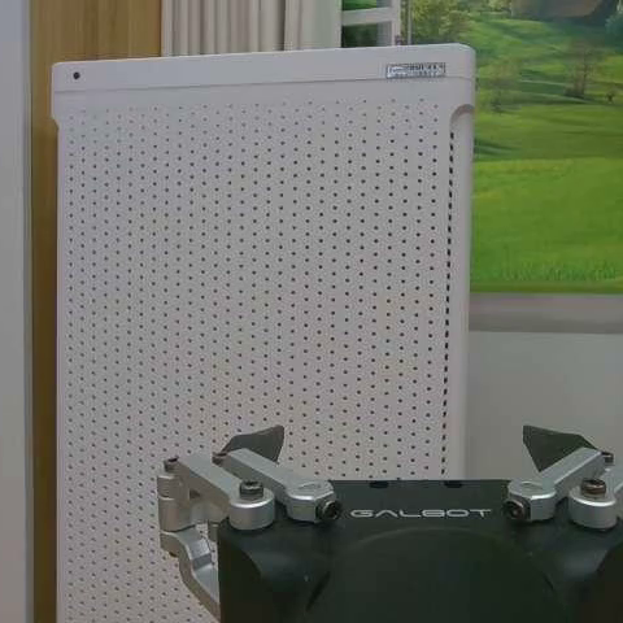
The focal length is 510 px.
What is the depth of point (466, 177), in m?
0.62
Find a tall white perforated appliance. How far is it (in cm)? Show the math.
Position in the image: (265, 207)
Edges: (58, 336), (466, 332)
Span in the image = √((466 − 58)² + (336 − 332)²) = 408 px
Actual span ≈ 54.0 cm
Depth = focal length × actual span / span in the image = 510 × 54.0 / 408 = 67.5 cm
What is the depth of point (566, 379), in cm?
110.5
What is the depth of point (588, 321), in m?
1.09
